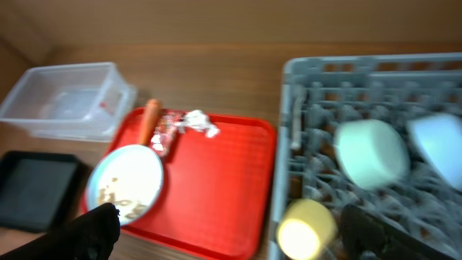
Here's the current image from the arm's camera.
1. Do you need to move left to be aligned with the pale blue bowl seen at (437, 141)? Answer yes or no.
no
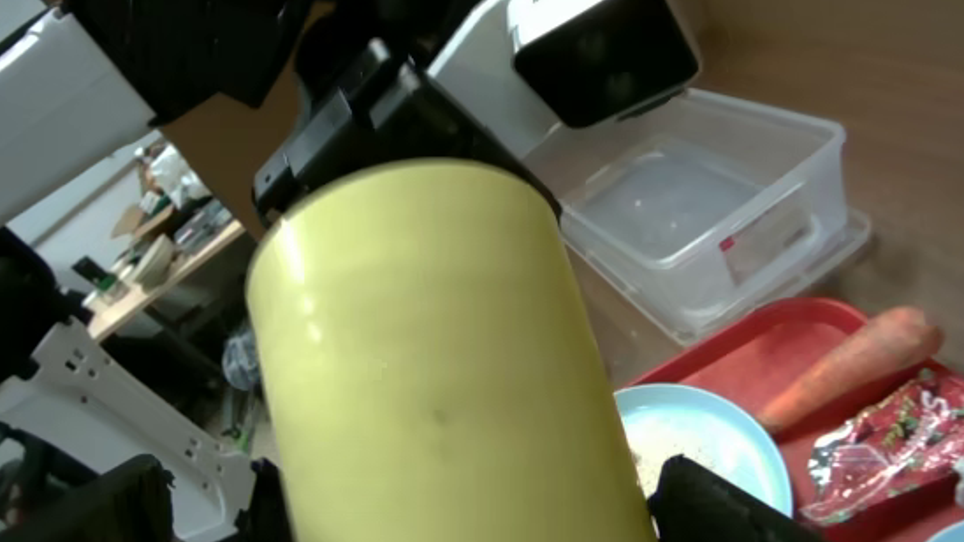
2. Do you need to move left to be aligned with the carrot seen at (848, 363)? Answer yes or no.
no
